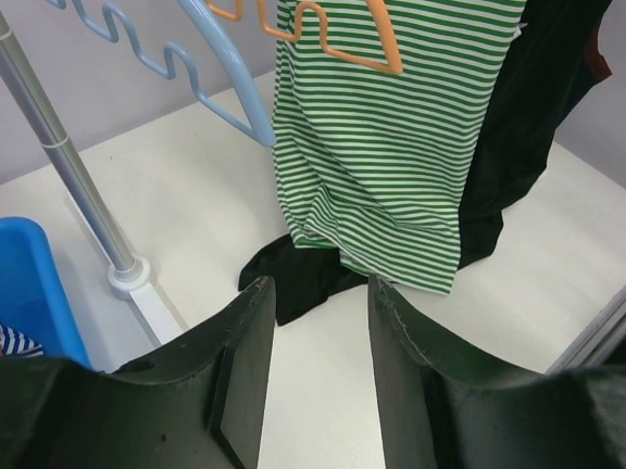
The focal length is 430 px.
Prompt: Give me the depth of point (410, 83). I need it in m. No need to be exact. Leave out the unit.
Response: 0.47

Prompt: how far away is point (89, 308) from the camera in this shot
I need it in m. No need to be exact. Leave out the unit.
Response: 0.55

Prompt: How far apart are point (229, 408) and point (129, 351) in real space, point to point? I need it in m. No need to be exact. Leave out the unit.
Response: 0.50

